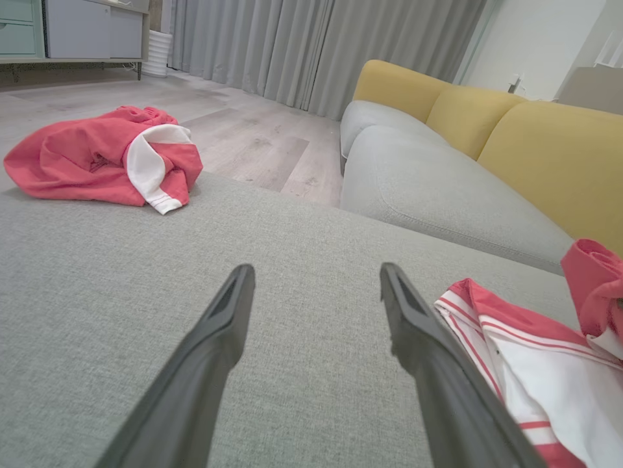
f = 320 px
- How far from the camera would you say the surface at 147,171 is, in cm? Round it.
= 32
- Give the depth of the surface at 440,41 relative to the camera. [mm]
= 3157
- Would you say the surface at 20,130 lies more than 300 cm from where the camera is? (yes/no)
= no
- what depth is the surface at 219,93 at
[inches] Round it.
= 118
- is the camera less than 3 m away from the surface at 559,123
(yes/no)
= yes
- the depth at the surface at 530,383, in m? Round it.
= 0.20
